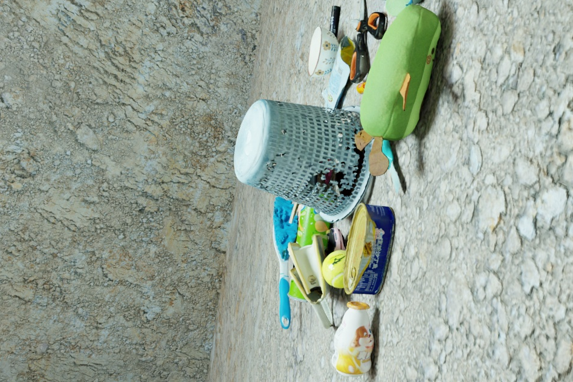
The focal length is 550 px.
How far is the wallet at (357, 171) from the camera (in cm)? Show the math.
Opposite edges: (363, 149), (342, 194)
Actual size across the line of sight: about 9.3 cm
Size in pixels = sqrt((363 - 342)^2 + (194 - 149)^2) = 50 px
Depth = focal length * actual size / size in pixels = 550 * 9.3 / 50 = 102.3 cm
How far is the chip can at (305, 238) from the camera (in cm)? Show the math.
Opposite edges: (303, 204), (301, 300)
Actual size across the line of sight: about 20.3 cm
Size in pixels = sqrt((303 - 301)^2 + (300 - 204)^2) = 96 px
Depth = focal length * actual size / size in pixels = 550 * 20.3 / 96 = 116.3 cm
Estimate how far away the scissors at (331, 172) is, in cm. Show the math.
Opposite edges: (342, 134), (324, 183)
Actual size across the line of sight: about 11.5 cm
Size in pixels = sqrt((342 - 324)^2 + (183 - 134)^2) = 52 px
Depth = focal length * actual size / size in pixels = 550 * 11.5 / 52 = 121.6 cm
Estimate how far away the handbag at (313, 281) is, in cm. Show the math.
Opposite edges: (314, 234), (327, 328)
Actual size across the line of sight: about 18.0 cm
Size in pixels = sqrt((327 - 314)^2 + (328 - 234)^2) = 95 px
Depth = focal length * actual size / size in pixels = 550 * 18.0 / 95 = 104.2 cm
